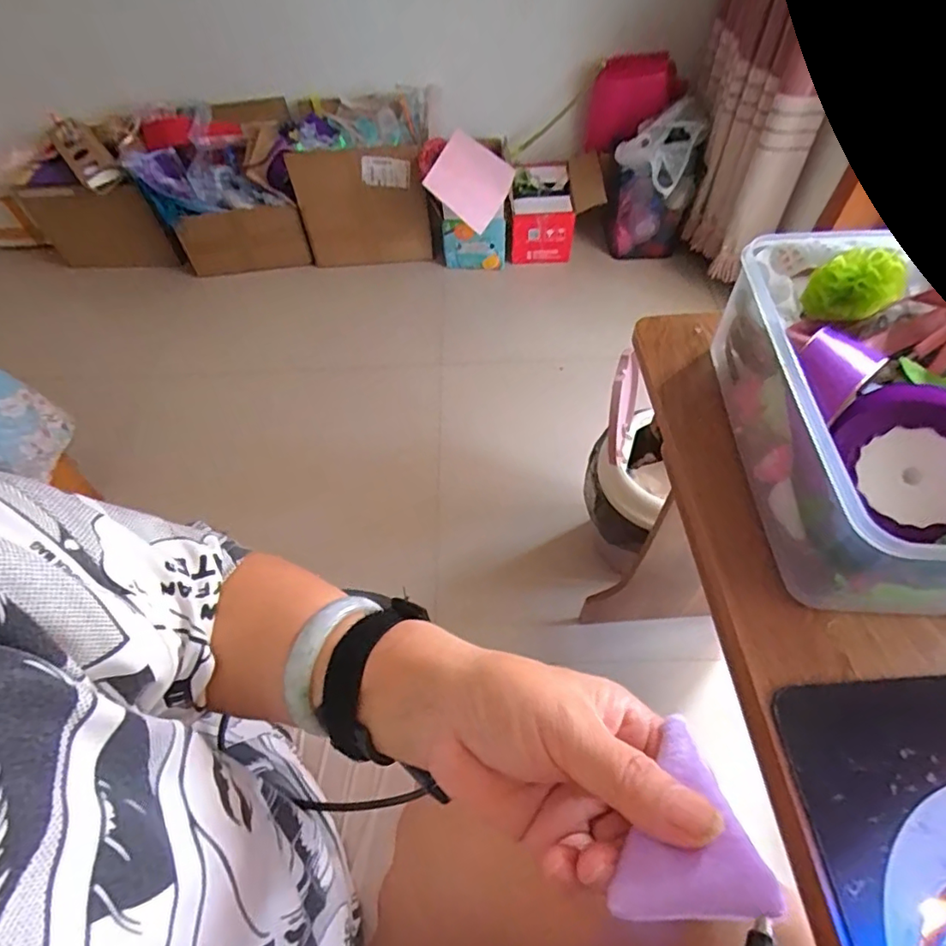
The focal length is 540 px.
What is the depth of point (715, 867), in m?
0.187
